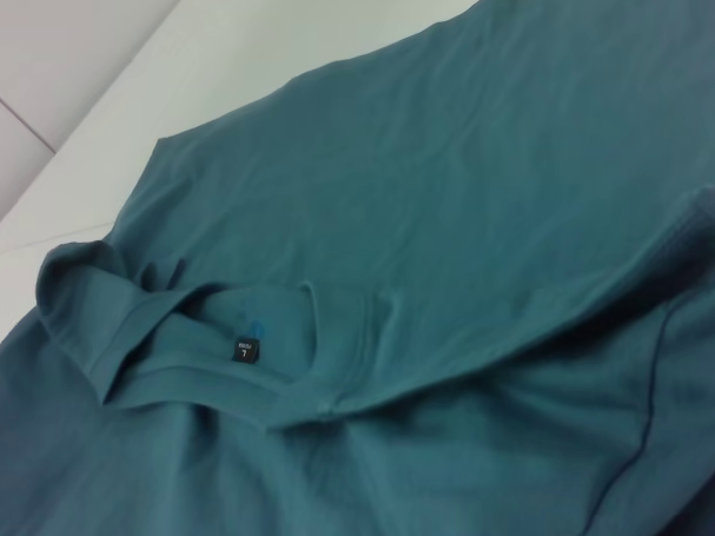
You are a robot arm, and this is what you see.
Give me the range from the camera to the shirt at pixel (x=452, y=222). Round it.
About 15 inches
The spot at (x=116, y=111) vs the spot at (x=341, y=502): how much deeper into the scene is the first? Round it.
About 25 inches
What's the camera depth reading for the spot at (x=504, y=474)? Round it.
About 10 inches
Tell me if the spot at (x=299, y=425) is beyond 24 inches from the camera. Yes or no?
No
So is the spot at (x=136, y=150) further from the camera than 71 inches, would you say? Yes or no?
No
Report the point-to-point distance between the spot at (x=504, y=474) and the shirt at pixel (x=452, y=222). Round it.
About 6 inches
